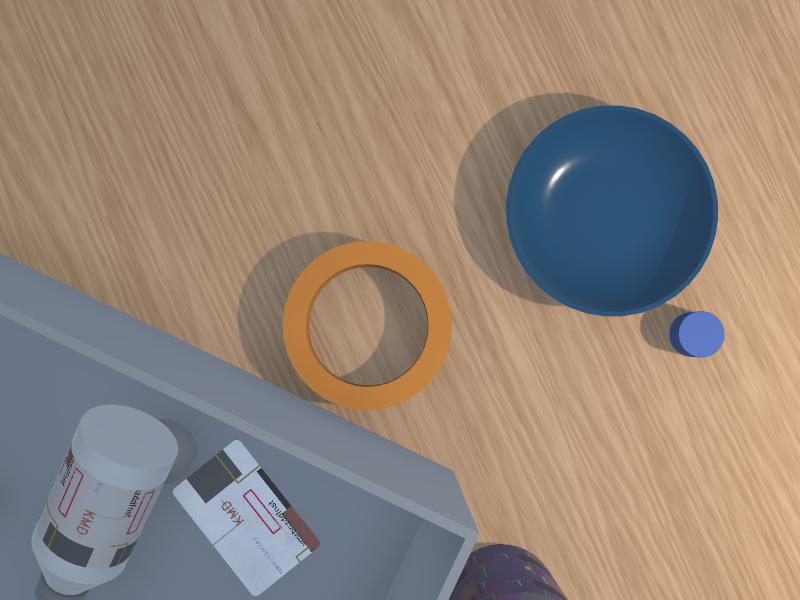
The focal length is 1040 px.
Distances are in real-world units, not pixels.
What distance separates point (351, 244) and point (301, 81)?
0.380 feet

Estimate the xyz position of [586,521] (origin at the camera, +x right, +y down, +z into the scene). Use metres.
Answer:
(0.119, 0.141, 0.664)

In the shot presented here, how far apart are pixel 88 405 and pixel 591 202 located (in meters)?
0.346

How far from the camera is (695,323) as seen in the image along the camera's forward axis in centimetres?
64.7

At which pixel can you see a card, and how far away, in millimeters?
(246, 517), 660 millimeters

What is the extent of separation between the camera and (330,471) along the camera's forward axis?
0.447m

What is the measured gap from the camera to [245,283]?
2.199 feet

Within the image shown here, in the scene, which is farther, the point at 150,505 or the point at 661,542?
the point at 661,542

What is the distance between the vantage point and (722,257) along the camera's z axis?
671 millimetres

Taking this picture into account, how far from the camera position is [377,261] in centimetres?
64.7

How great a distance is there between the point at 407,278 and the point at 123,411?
0.187 meters

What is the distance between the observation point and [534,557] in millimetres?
645

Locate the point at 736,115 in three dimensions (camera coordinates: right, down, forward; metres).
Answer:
(0.218, -0.119, 0.675)

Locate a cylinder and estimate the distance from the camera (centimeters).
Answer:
[697,334], 64.6 centimeters

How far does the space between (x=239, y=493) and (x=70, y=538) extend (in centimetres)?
11.4

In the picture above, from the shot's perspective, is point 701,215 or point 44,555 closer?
point 44,555

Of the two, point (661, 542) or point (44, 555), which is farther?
point (661, 542)

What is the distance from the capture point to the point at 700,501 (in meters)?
0.665

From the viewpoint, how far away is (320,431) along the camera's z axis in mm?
537
